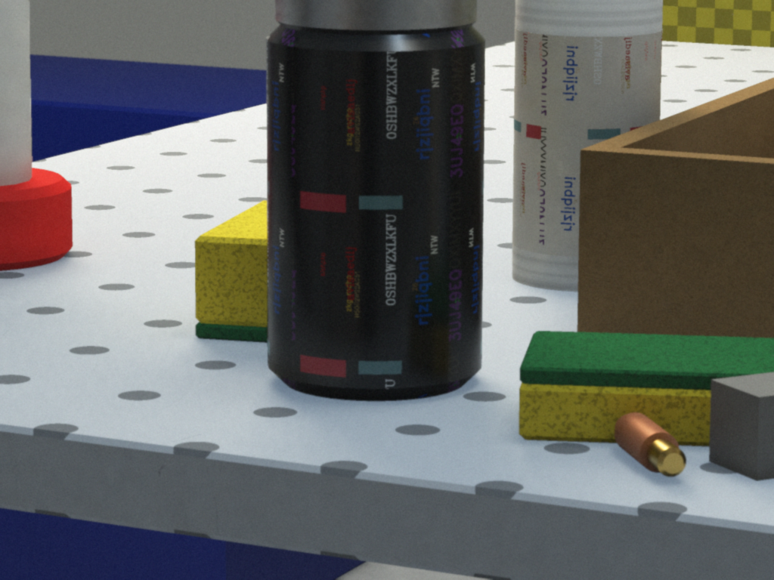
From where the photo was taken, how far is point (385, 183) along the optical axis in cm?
103.1

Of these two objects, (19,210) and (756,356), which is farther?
(19,210)

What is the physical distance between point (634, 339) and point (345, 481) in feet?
0.439

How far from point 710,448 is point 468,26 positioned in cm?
18.1

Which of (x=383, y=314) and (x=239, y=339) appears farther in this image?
(x=239, y=339)

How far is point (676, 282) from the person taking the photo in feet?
3.715

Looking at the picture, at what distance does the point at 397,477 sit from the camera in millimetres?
951

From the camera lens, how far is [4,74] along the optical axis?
1.287 m

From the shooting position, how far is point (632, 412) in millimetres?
981

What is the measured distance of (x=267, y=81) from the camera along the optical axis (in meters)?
1.055

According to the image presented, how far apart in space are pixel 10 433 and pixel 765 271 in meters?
0.296

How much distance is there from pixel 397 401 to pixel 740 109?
0.969ft

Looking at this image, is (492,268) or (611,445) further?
(492,268)

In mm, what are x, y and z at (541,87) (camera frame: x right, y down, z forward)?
(65, -85, 1237)

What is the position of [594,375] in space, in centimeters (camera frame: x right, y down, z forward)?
(6.9, 2.9, 98.9)

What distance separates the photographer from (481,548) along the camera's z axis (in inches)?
37.03

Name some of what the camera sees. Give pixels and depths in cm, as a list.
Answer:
- plug (649, 444): 95.4 cm

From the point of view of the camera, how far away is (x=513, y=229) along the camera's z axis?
1.268 m
